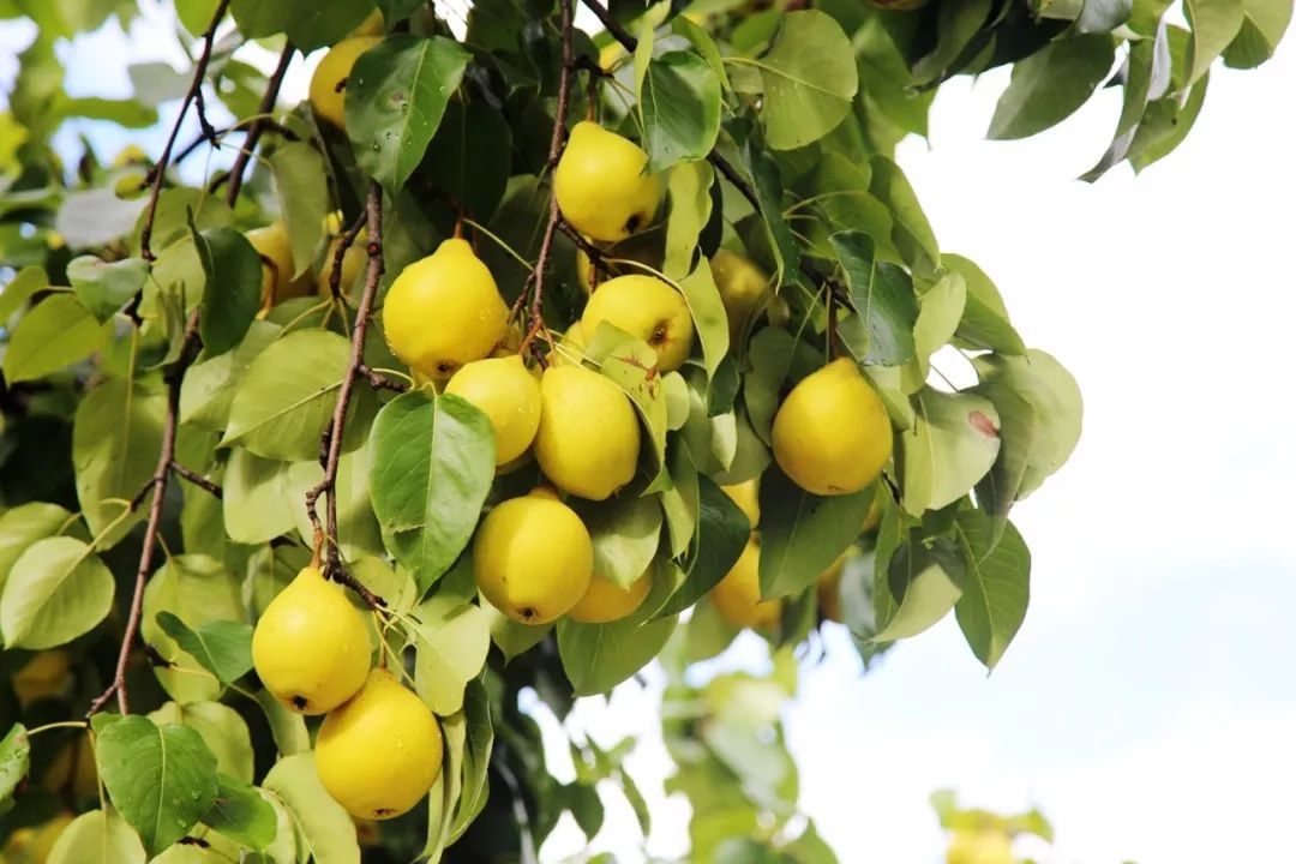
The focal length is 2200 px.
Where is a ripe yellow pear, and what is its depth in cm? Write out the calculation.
Position in the image: (311, 646)
Edges: (307, 567), (313, 713)
Size in pixels = sqrt((313 - 307)^2 + (713 - 567)^2) = 146 px
Actual size ≈ 6.8 cm
Distance = focal length * actual size / size in pixels = 2200 * 6.8 / 146 = 102.5 cm
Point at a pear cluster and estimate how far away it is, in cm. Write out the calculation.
Position in the image: (351, 700)
Edges: (282, 591), (409, 805)
Size in pixels = sqrt((409 - 282)^2 + (805 - 591)^2) = 249 px
Actual size ≈ 11.7 cm
Distance = focal length * actual size / size in pixels = 2200 * 11.7 / 249 = 103.4 cm
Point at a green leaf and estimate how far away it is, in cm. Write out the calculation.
Position in the image: (430, 478)
Edges: (421, 592), (435, 395)
Size in pixels = sqrt((435 - 421)^2 + (592 - 395)^2) = 197 px
Actual size ≈ 8.9 cm
Distance = focal length * actual size / size in pixels = 2200 * 8.9 / 197 = 99.4 cm
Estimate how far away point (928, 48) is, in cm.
128.3
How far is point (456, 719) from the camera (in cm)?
104.9
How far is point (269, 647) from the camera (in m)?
1.019
